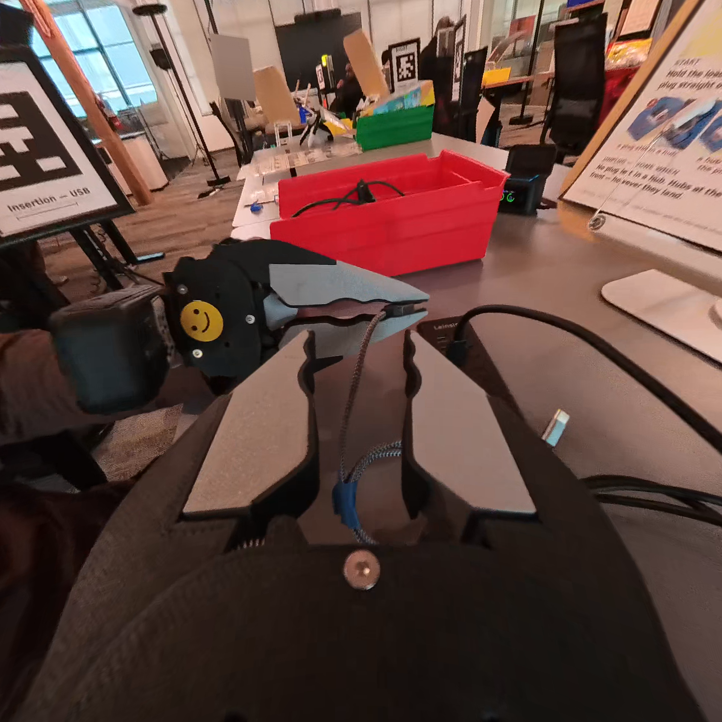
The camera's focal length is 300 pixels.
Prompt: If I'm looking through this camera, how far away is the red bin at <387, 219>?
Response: Roughly 14.0 inches

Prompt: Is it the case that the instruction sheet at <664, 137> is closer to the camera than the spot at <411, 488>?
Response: No

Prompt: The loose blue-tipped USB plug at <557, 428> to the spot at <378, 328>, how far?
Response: Roughly 5.9 inches

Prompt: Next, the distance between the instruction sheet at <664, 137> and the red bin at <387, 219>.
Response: Roughly 9.4 inches

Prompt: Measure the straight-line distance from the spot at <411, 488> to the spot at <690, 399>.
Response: Roughly 11.1 inches

